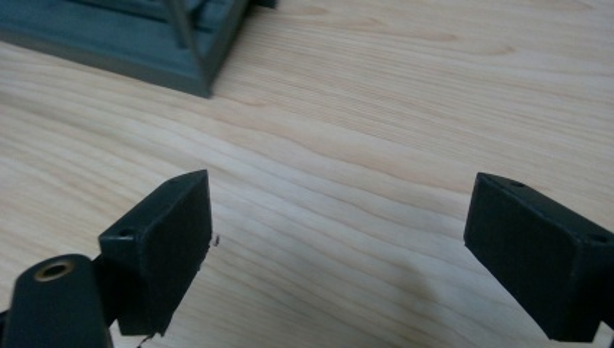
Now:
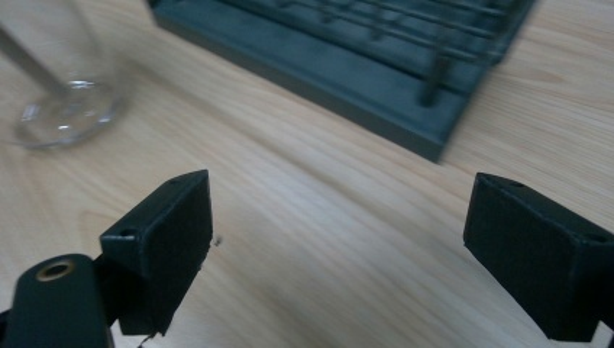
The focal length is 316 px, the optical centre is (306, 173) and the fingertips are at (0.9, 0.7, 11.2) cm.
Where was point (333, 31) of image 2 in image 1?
out of view
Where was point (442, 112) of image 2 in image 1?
[200, 50]
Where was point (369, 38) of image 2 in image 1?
out of view
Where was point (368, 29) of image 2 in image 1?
out of view
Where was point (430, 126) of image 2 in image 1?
[190, 65]
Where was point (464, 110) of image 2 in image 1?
[231, 48]
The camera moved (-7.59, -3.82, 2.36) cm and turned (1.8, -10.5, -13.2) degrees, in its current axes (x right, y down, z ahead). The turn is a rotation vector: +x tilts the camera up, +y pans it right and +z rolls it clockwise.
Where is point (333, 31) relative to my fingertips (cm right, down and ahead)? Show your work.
In image 1: out of view, so can't triangulate
Depth ≈ 18.4 cm
Right of the camera = (x - centre x) * depth / focal length = (333 - 306) * 18.4 / 316 = 1.6 cm
Down from the camera = (y - centre y) * depth / focal length = (31 - 173) * 18.4 / 316 = -8.3 cm
From the fingertips = (right, down, depth) - fingertips = (1.6, -8.3, 18.4) - (0.9, 0.7, 11.2) = (0.7, -9.0, 7.2) cm
Would the fingertips close on that exact spot? no
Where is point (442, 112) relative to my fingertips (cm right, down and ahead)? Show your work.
In image 1: (200, 50)
Lens distortion: small
With the camera's turn undone = (200, 50) rotated by (-1.8, 10.5, 13.2) degrees = (290, 52)
Shift in x = 290 - 442 = -152 px
Pixels from centre = 290 - 306 = -16 px
Depth = (focal length * move right - pixels from centre * move ahead) / shift = (316 * (-7.59) - (-16) * 2.36) / (-152) = (-2398.44 - (-37.76)) / (-152) = -2360.68 / (-152) = 15.5 cm
Right of the camera = (x - centre x) * depth / focal length = (442 - 306) * 15.5 / 316 = 6.7 cm
Down from the camera = (y - centre y) * depth / focal length = (112 - 173) * 15.5 / 316 = -3.0 cm
From the fingertips = (right, down, depth) - fingertips = (6.7, -3.0, 15.5) - (0.9, 0.7, 11.2) = (5.8, -3.7, 4.3) cm
Would the fingertips close on that exact spot? no
